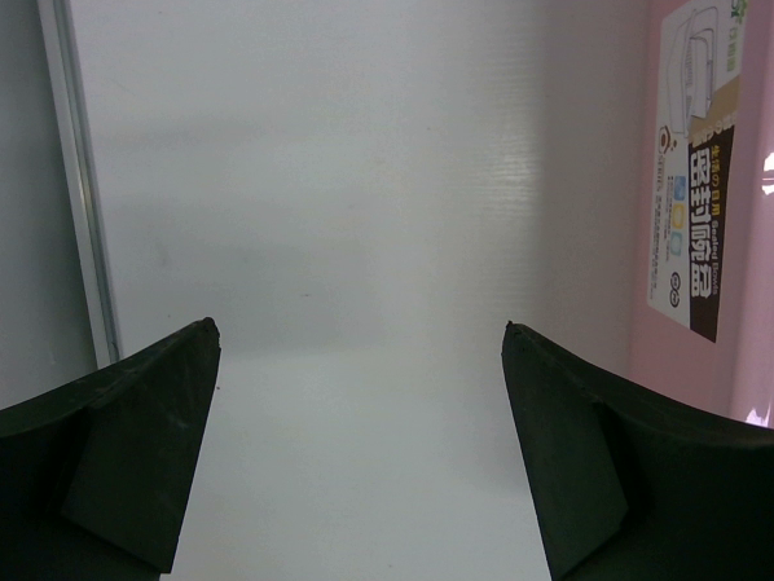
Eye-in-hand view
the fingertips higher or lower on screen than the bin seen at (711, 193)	lower
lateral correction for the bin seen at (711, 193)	147 mm to the right
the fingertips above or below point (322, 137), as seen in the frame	below
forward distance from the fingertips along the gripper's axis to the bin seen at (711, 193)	81 mm
